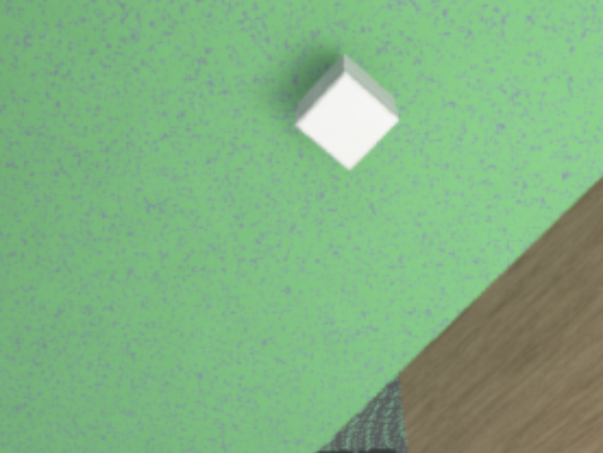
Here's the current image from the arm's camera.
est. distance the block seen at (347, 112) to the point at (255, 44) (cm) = 7
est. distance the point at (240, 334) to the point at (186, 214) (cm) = 9
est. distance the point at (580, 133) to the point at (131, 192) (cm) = 27
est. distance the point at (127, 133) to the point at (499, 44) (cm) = 22
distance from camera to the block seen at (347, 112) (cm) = 35
